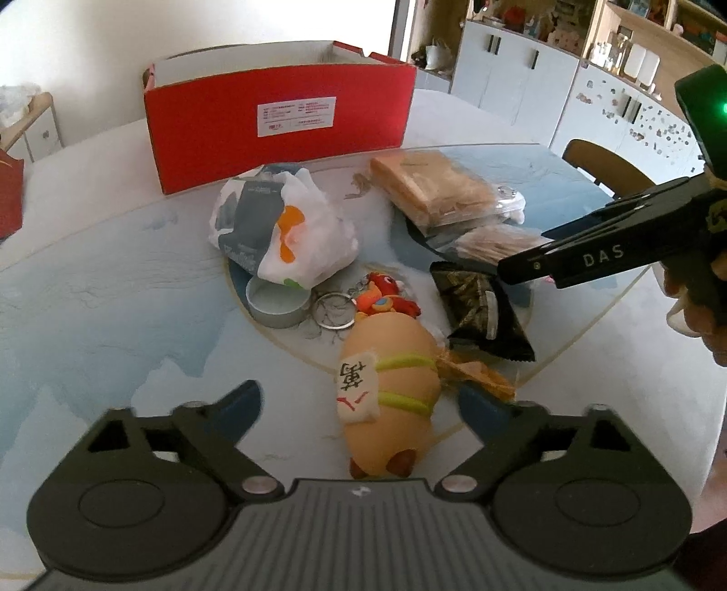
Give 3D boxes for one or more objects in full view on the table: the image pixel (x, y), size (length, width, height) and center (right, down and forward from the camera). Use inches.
1. black snack packet: [480, 313]; [3.4, 1.8, 1.3]; [2.4, 0.5, 7.9] in

